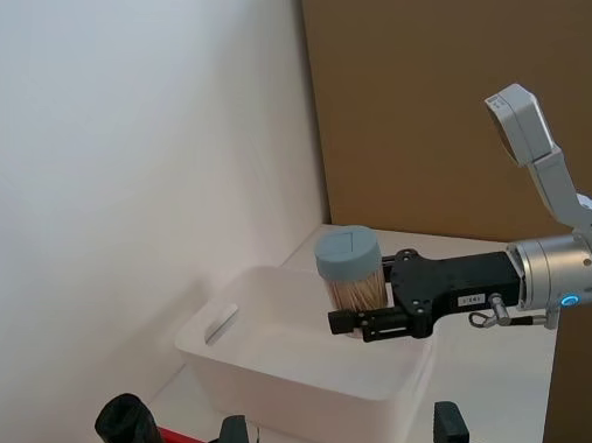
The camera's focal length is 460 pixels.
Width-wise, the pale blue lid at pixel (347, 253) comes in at 2in.
